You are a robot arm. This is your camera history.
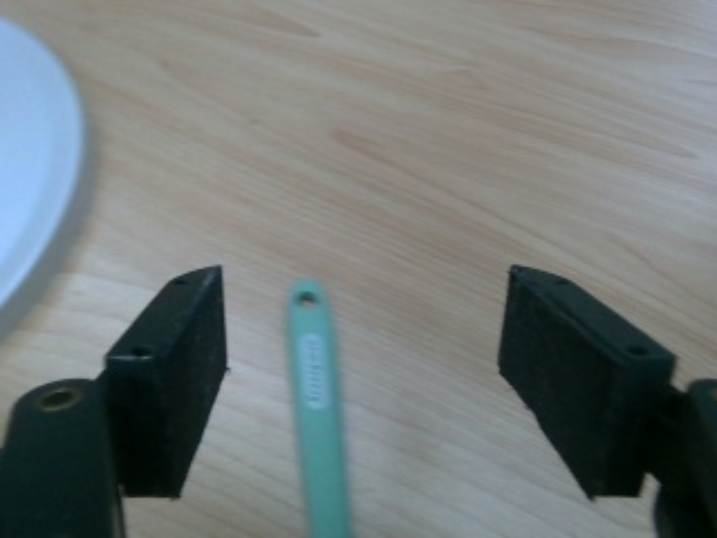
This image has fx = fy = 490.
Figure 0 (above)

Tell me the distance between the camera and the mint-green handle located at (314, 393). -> 0.152m
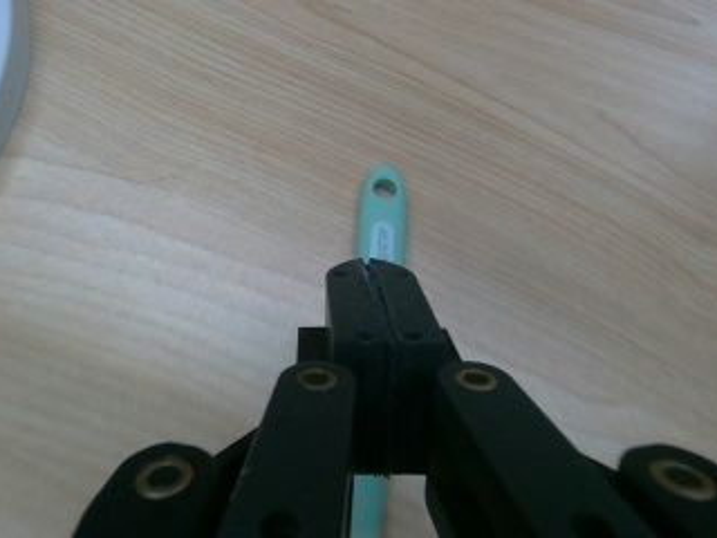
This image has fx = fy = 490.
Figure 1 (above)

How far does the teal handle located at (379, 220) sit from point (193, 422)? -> 0.081m
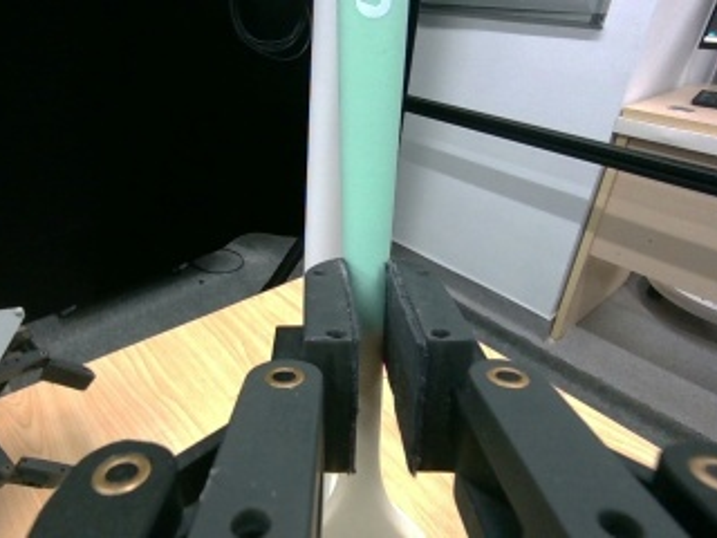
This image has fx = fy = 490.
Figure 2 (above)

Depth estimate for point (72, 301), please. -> 1.477m
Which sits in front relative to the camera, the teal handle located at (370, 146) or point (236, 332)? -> the teal handle located at (370, 146)
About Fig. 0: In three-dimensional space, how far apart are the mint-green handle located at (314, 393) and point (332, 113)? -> 0.123m
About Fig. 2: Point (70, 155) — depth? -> 1.280m
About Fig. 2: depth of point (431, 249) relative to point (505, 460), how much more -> 1.828m
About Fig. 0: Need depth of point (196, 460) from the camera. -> 0.143m
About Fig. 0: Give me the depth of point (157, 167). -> 0.192m
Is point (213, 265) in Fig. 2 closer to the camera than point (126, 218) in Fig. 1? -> no
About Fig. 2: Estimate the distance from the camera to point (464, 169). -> 1.652m
